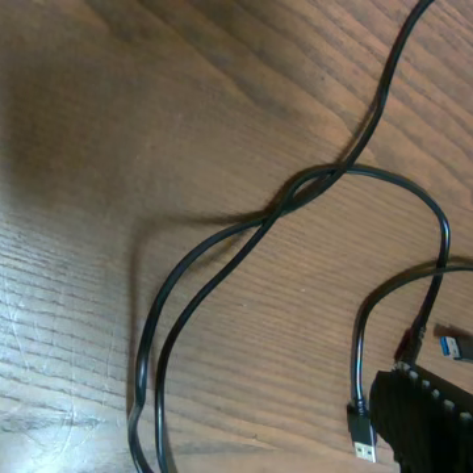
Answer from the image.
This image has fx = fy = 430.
(1) How long is a straight line from the fingertips to the small plug at (463, 348)? Measure in m. Just the number.
Solution: 0.271
